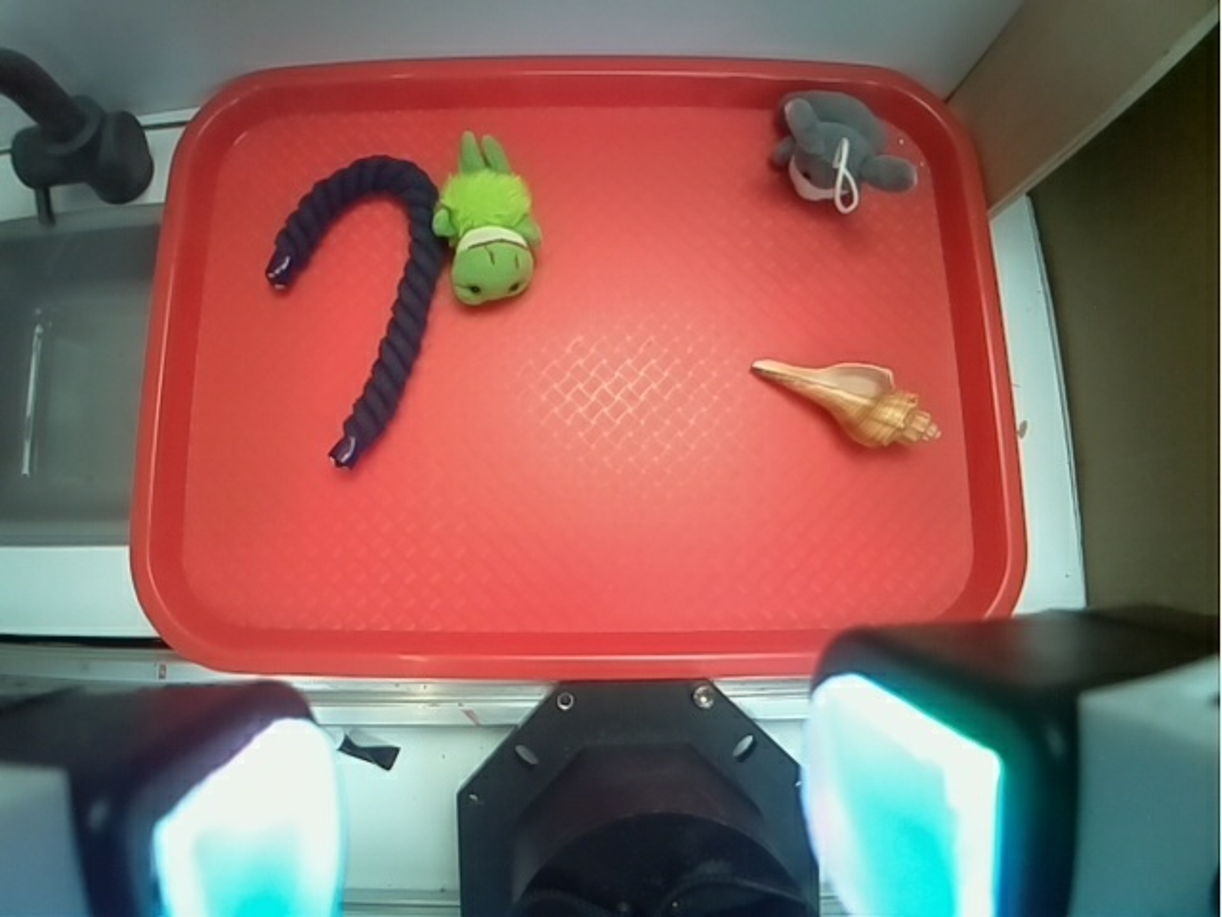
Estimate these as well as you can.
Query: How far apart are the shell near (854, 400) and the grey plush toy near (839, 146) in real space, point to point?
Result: Just about 11.4 cm.
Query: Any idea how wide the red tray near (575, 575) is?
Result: The red tray near (575, 575): about 40.1 cm.
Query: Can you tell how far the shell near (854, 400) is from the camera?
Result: Around 27.8 cm.
